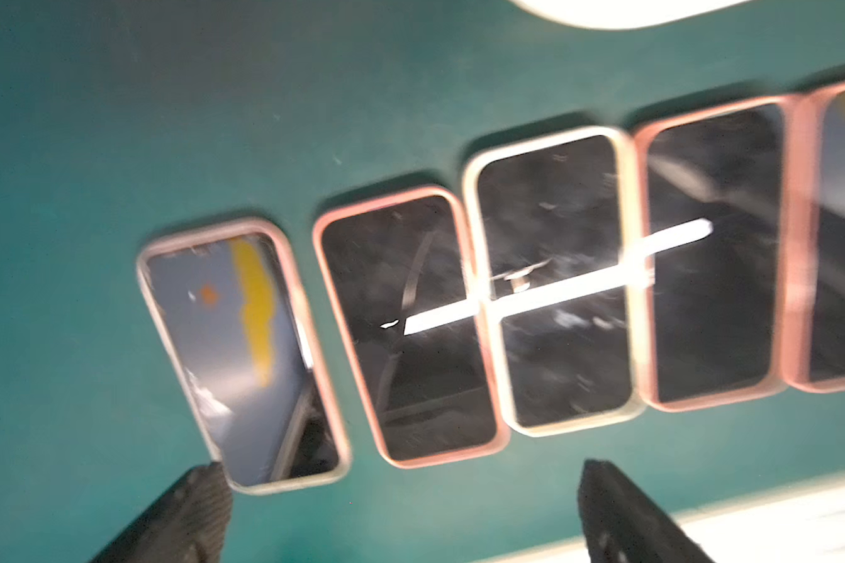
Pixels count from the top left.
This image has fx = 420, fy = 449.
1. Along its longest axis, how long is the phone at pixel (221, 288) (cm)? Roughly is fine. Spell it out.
sixteen centimetres
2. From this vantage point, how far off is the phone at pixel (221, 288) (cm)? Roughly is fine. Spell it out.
twenty-three centimetres
